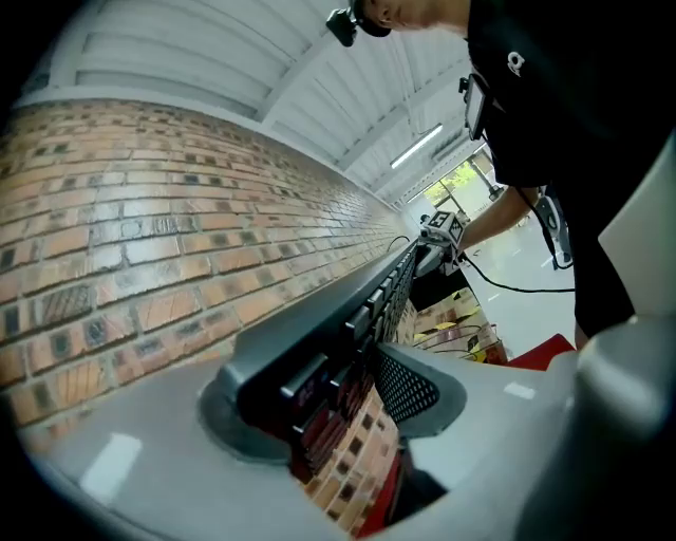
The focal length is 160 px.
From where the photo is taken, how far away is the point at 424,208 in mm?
5366

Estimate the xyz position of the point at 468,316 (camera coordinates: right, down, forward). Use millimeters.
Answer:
(673, 249, 665)

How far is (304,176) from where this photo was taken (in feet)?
3.121

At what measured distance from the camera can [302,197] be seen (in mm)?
768

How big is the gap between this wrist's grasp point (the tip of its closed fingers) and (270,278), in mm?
332

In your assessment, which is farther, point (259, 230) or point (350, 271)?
point (350, 271)

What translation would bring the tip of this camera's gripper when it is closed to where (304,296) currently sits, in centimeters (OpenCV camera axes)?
(-10.2, 2.8, 34.0)

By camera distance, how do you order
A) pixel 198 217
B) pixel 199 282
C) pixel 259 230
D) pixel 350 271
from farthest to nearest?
pixel 350 271 → pixel 259 230 → pixel 198 217 → pixel 199 282

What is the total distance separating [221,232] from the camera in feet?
1.127

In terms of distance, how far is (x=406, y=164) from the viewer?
342.7 centimetres

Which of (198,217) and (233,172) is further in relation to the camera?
(233,172)

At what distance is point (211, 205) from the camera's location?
1.161 ft

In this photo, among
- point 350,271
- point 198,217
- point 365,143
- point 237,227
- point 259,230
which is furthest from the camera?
point 365,143

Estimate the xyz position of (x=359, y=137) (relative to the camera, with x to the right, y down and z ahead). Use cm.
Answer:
(34.3, -199.9, 203.3)

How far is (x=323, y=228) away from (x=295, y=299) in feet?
1.411

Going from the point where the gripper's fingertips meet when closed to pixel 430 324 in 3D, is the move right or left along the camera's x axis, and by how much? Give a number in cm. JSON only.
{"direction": "right", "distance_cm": 55.3}

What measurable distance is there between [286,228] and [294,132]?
5.426 feet

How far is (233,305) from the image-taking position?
28.7 cm

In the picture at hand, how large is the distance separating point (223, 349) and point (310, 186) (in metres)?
0.949

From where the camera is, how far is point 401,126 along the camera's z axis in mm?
2116

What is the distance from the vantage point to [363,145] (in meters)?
2.080

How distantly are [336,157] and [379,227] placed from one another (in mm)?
1468

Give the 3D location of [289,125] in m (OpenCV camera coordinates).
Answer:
(-0.497, -1.505, 1.306)

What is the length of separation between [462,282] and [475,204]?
549.6 cm

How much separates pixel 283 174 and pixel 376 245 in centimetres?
83.6

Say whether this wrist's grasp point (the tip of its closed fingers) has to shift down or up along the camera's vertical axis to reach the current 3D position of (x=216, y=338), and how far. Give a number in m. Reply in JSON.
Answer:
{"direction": "down", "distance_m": 0.073}

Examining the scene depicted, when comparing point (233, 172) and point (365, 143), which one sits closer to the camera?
point (233, 172)
